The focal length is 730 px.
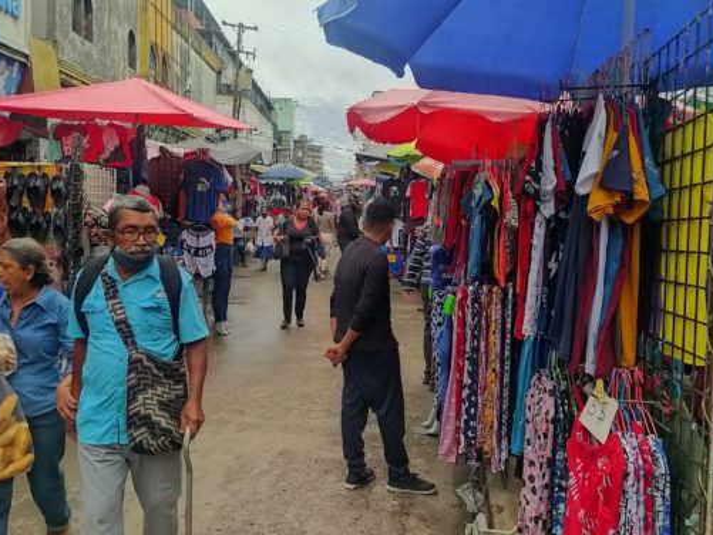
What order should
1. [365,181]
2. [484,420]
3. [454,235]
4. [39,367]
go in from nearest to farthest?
[39,367]
[484,420]
[454,235]
[365,181]

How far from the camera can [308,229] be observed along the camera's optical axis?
10.0m

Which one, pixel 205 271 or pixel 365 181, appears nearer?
pixel 205 271

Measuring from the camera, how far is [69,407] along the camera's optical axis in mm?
3217

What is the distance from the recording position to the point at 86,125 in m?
6.97

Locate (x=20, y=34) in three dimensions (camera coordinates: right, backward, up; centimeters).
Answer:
(-575, -1242, 398)

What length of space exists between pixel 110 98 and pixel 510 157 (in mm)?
3408

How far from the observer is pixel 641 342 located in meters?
3.00

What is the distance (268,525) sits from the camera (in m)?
4.19

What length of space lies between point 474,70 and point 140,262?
2.17 m

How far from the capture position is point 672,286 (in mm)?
2794

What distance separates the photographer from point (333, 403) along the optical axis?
21.9 feet

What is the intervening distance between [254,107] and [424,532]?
49802mm

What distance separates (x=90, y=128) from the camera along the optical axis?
22.9 feet

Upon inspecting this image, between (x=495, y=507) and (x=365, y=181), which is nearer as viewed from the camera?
(x=495, y=507)

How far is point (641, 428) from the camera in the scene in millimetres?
2845

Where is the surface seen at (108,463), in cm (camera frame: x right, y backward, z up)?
(-104, -305, -82)

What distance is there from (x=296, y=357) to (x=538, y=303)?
5.23 m

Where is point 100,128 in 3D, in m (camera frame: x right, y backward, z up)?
(-2.49, -7.04, 1.35)

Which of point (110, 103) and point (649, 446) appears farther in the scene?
point (110, 103)

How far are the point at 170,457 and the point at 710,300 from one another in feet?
7.29

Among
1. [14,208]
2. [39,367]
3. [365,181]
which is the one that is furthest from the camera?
[365,181]

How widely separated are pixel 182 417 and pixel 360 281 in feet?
6.01
